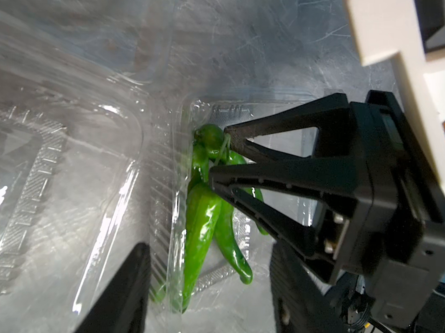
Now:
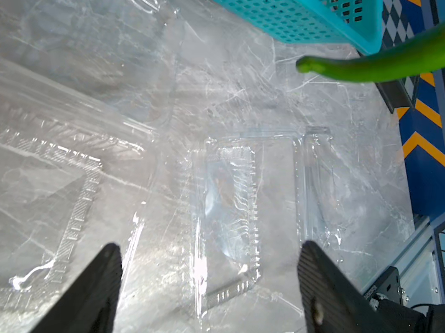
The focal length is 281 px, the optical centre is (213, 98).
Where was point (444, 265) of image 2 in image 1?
hidden
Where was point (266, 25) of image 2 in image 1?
out of view
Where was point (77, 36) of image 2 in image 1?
out of view
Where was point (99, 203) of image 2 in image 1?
[63, 176]
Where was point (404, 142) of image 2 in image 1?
hidden
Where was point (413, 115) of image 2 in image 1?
hidden
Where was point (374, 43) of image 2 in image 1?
out of view
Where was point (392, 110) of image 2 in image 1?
hidden
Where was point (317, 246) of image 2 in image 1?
on the gripper
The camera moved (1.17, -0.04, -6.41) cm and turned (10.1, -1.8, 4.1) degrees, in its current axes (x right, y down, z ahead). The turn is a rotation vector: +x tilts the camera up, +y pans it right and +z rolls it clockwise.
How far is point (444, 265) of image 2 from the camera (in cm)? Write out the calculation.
In image 1: hidden, so can't triangulate
Estimated depth ≈ 60.6 cm
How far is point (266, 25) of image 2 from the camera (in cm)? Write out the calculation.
In image 1: out of view, so can't triangulate
Estimated depth ≈ 32.3 cm
